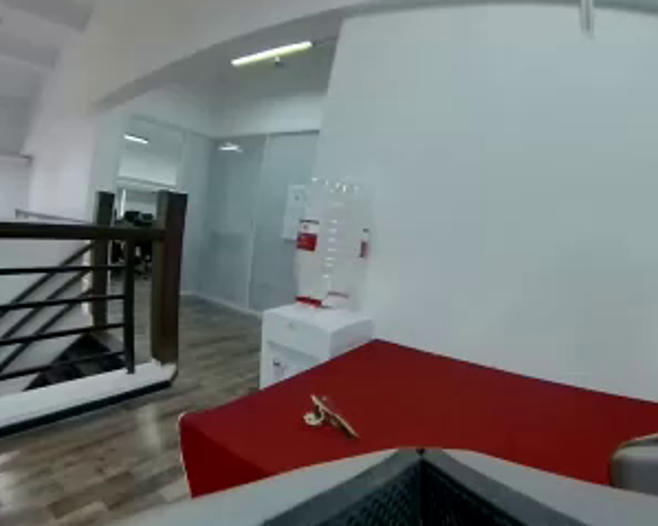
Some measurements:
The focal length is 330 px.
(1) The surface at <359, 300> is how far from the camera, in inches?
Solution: Maybe 50.3 in.
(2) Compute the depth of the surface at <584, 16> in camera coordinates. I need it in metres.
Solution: About 0.805 m.
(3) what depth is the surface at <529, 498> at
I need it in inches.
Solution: About 2.2 in from the camera.
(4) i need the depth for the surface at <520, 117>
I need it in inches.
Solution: I'd estimate 37.9 in.
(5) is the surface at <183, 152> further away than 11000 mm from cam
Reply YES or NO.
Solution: NO
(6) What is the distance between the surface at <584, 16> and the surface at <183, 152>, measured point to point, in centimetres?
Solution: About 517.0 cm, straight-line.
